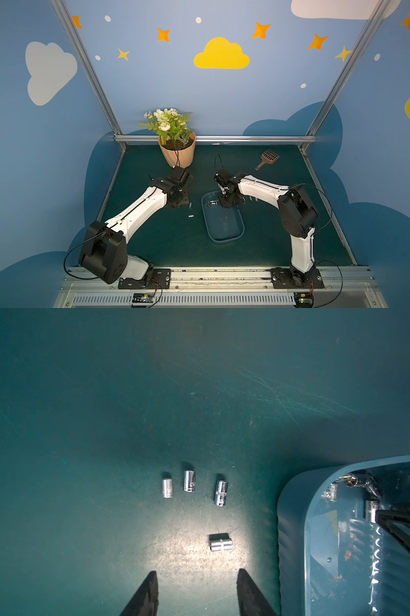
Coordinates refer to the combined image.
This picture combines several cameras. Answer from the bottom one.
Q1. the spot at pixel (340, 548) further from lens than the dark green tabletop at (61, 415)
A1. Yes.

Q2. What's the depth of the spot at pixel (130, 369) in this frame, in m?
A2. Roughly 0.17 meters from the viewpoint.

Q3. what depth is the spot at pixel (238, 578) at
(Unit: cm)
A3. About 9 centimeters.

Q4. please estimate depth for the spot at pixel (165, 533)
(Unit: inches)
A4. 7 inches, roughly.

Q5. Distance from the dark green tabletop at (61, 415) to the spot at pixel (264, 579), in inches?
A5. Just about 11 inches.

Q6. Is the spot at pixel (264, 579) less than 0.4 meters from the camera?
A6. Yes.

